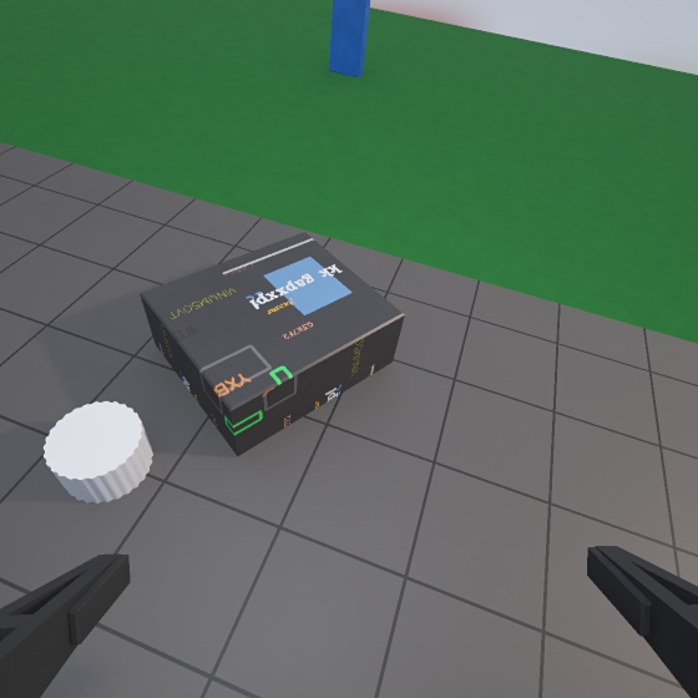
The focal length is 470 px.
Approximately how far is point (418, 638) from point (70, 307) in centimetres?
20.0

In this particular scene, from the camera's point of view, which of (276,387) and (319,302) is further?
(319,302)

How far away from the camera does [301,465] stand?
0.574 ft

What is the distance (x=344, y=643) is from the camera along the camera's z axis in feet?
0.452

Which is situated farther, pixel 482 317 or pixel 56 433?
pixel 482 317

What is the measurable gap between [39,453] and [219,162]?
1948 mm

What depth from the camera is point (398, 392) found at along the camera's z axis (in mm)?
203

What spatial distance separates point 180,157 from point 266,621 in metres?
2.061

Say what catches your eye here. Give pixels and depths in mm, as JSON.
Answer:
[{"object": "cap", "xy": [99, 451], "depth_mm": 152}, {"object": "box", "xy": [271, 335], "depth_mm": 175}]

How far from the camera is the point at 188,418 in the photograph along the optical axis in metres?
0.184

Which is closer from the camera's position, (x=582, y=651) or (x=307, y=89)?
(x=582, y=651)

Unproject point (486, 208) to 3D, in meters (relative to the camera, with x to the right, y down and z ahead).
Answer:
(0.550, -0.560, 1.862)

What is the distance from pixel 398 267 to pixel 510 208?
1.810m

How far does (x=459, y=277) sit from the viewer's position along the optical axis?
26.2cm

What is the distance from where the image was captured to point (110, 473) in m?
0.149

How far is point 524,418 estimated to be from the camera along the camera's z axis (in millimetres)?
200

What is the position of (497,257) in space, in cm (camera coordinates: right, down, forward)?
(52.5, -32.3, 164.3)

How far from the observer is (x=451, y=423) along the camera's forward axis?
19.5 cm
